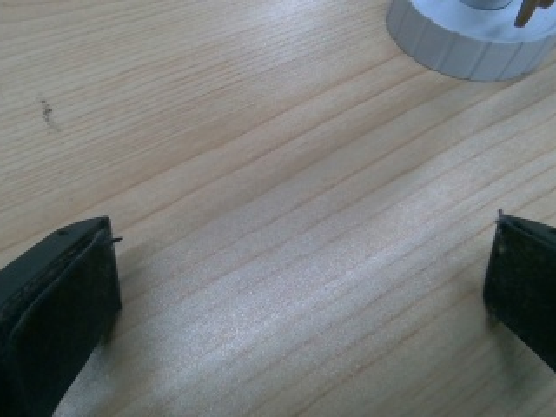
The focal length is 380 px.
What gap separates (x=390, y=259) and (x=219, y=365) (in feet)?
0.17

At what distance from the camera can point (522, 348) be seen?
92 mm

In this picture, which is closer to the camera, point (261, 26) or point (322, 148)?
point (322, 148)

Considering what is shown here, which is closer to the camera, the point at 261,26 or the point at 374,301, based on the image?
the point at 374,301

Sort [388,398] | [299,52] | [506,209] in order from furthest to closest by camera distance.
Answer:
[299,52]
[506,209]
[388,398]

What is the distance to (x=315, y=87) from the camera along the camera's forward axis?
0.419 ft

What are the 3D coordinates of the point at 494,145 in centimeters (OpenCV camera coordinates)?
(6.7, -2.0, 11.9)

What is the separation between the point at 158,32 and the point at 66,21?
0.121 ft

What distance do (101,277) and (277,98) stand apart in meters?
0.08

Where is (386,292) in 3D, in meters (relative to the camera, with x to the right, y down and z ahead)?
(0.027, 0.021, 0.097)

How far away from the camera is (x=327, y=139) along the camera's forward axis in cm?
11.8

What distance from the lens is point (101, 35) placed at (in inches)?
5.38

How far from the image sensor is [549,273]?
0.07m

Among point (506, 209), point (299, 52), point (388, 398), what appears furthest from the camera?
point (299, 52)

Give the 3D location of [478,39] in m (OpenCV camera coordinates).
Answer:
(0.062, -0.053, 0.120)

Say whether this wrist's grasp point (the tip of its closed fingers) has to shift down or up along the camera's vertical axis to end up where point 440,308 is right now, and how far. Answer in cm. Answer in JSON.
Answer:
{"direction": "down", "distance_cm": 1.7}

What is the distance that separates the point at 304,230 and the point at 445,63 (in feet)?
0.26

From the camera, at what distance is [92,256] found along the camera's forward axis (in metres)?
0.07

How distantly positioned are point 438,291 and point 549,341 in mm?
27

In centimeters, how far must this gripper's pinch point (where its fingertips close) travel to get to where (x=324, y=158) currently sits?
2.4

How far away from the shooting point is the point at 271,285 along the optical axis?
97mm

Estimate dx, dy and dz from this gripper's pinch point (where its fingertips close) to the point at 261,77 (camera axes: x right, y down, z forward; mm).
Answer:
(-10, -53, 15)

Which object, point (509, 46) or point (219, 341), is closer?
point (219, 341)

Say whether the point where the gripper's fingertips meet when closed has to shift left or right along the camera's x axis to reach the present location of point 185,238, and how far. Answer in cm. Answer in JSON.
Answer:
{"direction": "left", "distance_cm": 3.0}

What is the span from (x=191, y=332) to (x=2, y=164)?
0.261 feet

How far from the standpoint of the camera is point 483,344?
0.09 m

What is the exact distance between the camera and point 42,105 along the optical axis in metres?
0.12
